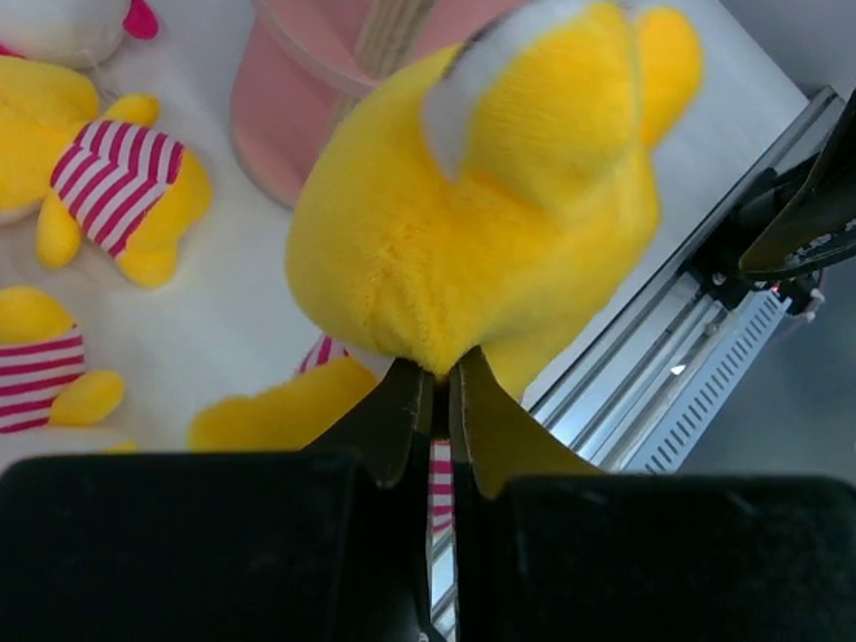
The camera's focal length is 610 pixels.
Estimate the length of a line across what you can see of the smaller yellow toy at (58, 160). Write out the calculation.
Real span ≈ 10.8 cm
Edge pixels: (37, 227), (86, 77)
Span in the image = √((86 - 37)² + (227 - 77)²) = 158 px
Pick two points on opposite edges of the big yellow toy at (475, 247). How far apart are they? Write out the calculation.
Real span ≈ 7.2 cm
Edge pixels: (315, 172), (601, 307)
Span in the image = √((601 - 315)² + (307 - 172)²) = 316 px
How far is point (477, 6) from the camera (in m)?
0.371
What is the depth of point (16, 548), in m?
0.031
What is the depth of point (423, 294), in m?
0.117
